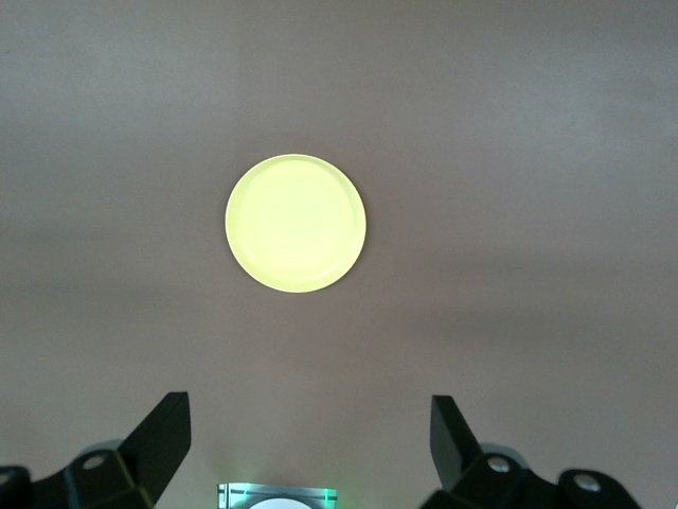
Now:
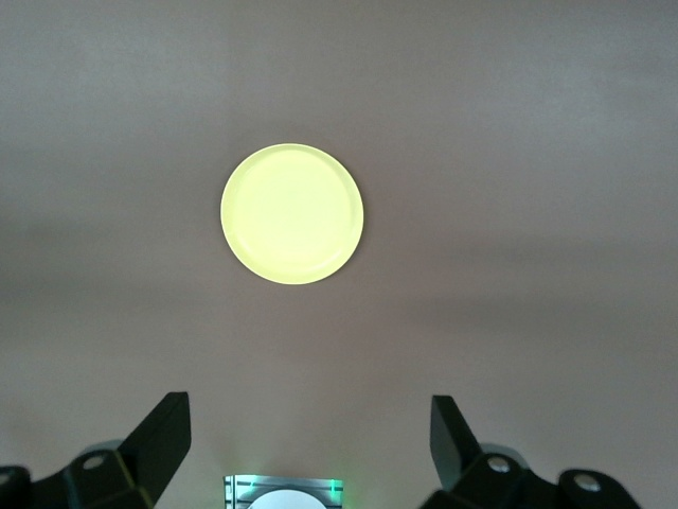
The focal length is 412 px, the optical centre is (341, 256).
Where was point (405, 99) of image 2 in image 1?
[409, 114]
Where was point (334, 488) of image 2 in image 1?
[327, 497]
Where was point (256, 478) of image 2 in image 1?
[250, 486]
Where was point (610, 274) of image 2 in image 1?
[603, 289]
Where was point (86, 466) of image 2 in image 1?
on the gripper
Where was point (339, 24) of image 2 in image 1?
[347, 41]
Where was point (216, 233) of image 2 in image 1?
[220, 240]
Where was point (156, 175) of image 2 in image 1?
[162, 181]
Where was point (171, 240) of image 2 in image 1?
[174, 245]
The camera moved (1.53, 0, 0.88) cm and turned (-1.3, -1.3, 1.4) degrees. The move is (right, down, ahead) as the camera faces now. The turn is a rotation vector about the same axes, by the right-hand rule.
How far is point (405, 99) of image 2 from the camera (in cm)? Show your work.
Match in image 1: (409, 114)
Lens distortion: small
Corrected for the turn = (409, 114) rotated by (1.3, 1.3, -1.4) degrees = (416, 101)
Shift in x = 416 - 405 = 11 px
Pixels from centre = 416 - 341 = 75 px
Depth = (focal length · move right - pixels from centre · move ahead) / shift = (412 · 1.53 - 75 · 0.88) / 11 = (630.36 - 66) / 11 = 564.36 / 11 = 51.3 cm
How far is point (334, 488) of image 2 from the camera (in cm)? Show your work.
Match in image 1: (327, 497)
Lens distortion: small
Corrected for the turn = (327, 497) rotated by (1.3, 1.3, -1.4) degrees = (342, 485)
Shift in x = 342 - 334 = 8 px, too small to triangulate
Depth ≈ 66.3 cm
